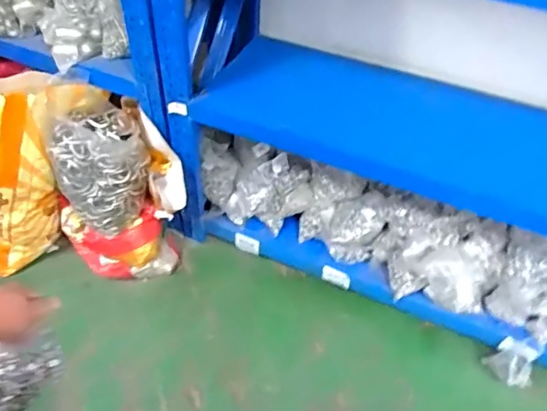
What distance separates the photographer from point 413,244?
1.37m

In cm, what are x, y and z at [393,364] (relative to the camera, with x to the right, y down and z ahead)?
(32.2, 42.6, 134.0)

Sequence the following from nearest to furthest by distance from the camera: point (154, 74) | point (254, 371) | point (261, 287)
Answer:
point (154, 74) → point (254, 371) → point (261, 287)

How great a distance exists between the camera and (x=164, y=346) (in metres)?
1.41

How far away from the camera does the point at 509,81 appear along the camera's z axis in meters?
1.55

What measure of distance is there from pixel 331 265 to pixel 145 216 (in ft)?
1.86

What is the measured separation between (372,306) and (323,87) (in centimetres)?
64.5

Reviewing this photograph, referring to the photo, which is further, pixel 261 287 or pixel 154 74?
pixel 261 287

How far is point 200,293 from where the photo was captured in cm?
151.5

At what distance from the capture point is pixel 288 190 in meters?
1.54

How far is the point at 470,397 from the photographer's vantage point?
4.238 feet

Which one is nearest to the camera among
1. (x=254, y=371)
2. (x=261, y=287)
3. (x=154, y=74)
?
(x=154, y=74)

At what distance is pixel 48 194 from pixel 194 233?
460 mm

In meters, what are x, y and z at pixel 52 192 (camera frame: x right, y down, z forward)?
(-0.643, -0.037, 1.453)

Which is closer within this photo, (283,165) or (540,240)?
(540,240)

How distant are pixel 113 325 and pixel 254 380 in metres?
0.43

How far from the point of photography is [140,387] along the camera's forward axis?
1.32 meters

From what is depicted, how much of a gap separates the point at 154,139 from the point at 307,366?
29.38 inches

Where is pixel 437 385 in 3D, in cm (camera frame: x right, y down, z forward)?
(42.9, 47.0, 130.8)

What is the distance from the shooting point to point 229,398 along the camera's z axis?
132.1 cm

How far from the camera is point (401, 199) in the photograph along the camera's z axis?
139.8 centimetres

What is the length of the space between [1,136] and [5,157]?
6.0 cm
